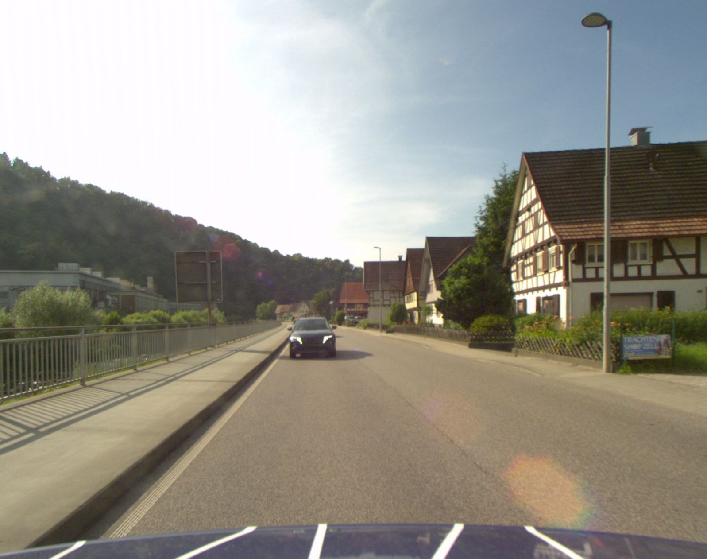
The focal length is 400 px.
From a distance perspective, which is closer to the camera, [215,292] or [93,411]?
[93,411]

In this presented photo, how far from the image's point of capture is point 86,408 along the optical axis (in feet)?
20.7

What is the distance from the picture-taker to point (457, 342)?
64.9 feet

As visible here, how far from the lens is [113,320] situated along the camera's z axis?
74698mm

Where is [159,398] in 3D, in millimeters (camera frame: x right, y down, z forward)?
(-3709, 2255, 7210)

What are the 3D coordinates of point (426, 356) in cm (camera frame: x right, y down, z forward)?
(295, 322, 1672)

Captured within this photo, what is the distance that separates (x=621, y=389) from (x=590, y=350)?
2.00m

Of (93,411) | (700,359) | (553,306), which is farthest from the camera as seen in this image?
(553,306)

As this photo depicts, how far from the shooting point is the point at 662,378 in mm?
9342

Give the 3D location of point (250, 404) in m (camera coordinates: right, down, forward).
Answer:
(-2.08, 2.51, 7.75)

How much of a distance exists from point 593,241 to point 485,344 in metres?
6.35

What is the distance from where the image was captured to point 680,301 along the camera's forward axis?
1867cm

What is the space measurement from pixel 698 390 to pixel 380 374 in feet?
22.8

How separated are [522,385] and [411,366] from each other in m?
4.19

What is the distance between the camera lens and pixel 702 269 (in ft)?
61.4

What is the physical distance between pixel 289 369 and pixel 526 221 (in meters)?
17.9

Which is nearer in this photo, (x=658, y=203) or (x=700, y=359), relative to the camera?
(x=700, y=359)

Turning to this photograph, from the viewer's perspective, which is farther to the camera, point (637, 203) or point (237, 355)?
point (637, 203)

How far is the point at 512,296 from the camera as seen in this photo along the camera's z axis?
2275cm

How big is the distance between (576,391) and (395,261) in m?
59.6

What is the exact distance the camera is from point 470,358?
605 inches

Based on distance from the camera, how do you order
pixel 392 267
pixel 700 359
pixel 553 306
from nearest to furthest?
pixel 700 359
pixel 553 306
pixel 392 267

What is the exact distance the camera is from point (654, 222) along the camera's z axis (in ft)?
63.8
